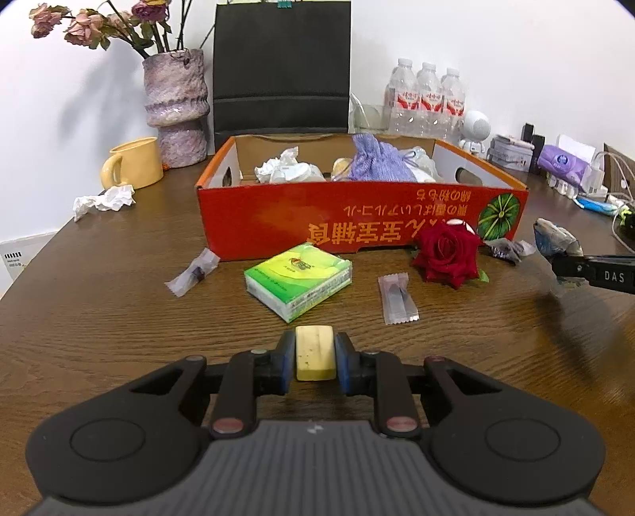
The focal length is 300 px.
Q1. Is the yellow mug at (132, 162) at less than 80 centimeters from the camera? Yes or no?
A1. Yes

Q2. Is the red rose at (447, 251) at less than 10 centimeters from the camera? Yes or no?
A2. No

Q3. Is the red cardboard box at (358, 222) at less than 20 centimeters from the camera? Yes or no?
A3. No

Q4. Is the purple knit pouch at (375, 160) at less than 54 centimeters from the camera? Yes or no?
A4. Yes

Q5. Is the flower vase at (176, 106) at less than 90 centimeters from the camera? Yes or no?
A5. Yes

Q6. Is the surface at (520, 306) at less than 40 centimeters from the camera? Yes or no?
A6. Yes

